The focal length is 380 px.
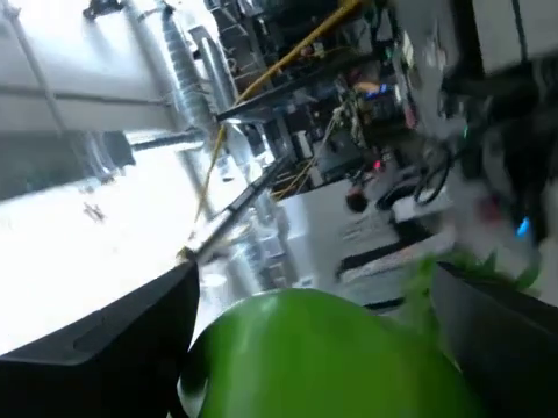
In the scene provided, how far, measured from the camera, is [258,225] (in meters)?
5.180

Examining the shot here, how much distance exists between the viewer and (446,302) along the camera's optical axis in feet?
0.319

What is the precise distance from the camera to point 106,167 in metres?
2.970

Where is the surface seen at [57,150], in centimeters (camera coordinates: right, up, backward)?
(-153.1, 40.5, -262.6)

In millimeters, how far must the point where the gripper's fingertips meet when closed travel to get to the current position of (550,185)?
361

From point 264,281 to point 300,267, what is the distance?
60.8cm

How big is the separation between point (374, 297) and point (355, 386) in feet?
14.933

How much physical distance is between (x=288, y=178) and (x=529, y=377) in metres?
4.848

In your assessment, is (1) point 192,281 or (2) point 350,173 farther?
(2) point 350,173

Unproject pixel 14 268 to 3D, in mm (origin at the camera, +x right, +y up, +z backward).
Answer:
(-1495, -339, -2142)

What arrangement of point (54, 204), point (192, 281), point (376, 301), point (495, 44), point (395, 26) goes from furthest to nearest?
point (376, 301) > point (54, 204) > point (395, 26) > point (495, 44) > point (192, 281)

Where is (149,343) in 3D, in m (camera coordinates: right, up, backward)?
(-0.026, -0.027, -0.076)

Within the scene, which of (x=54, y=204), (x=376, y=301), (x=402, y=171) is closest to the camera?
(x=54, y=204)

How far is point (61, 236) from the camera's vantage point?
2465 mm

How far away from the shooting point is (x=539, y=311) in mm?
72

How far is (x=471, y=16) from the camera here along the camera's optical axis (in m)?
0.737

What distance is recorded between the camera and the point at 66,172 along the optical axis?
265.4cm

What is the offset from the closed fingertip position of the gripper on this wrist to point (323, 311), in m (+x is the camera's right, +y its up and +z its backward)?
(-0.002, -0.004, 0.025)

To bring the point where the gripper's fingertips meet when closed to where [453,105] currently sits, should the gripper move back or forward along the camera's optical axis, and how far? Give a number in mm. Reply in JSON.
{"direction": "forward", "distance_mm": 511}

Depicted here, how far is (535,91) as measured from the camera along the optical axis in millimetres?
350

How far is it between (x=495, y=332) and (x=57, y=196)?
9.477 feet

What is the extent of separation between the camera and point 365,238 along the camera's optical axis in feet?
14.283

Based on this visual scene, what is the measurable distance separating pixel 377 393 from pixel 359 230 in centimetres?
442.7

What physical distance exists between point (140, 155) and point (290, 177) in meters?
1.991

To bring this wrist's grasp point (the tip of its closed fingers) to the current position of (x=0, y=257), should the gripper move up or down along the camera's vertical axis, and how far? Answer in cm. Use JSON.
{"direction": "down", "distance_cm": 24.7}

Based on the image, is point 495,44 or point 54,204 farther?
point 54,204

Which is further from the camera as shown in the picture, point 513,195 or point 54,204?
point 54,204
